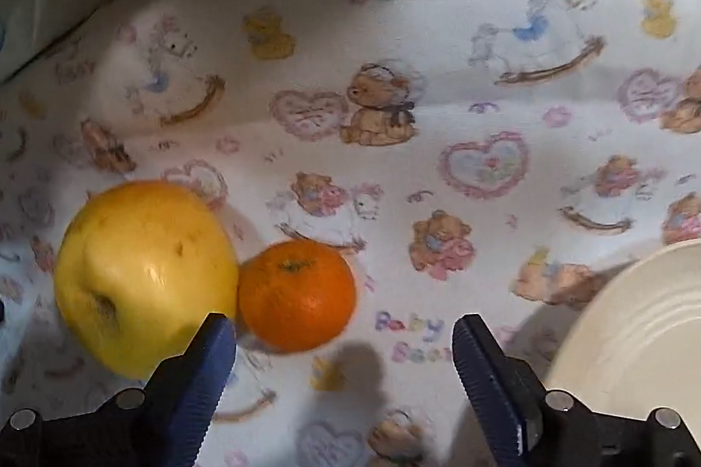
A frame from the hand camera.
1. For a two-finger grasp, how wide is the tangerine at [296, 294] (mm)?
It measures about 50mm.
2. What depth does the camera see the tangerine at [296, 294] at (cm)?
About 15.5cm.
